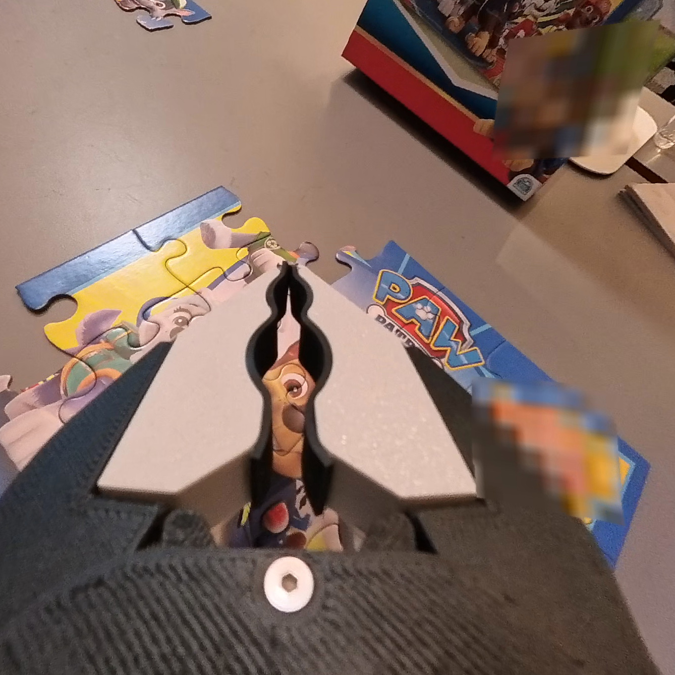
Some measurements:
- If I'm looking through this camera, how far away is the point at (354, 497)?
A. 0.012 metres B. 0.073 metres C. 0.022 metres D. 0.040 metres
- B. 0.073 metres
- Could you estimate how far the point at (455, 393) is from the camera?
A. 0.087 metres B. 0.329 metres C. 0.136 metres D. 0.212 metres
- A. 0.087 metres
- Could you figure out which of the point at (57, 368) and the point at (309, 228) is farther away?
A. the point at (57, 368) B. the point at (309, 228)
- B. the point at (309, 228)
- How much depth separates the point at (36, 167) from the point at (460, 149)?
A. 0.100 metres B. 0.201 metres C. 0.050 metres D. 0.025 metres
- A. 0.100 metres
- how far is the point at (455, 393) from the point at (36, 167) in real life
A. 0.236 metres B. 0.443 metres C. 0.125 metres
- A. 0.236 metres
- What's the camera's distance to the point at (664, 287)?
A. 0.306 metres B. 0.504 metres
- A. 0.306 metres
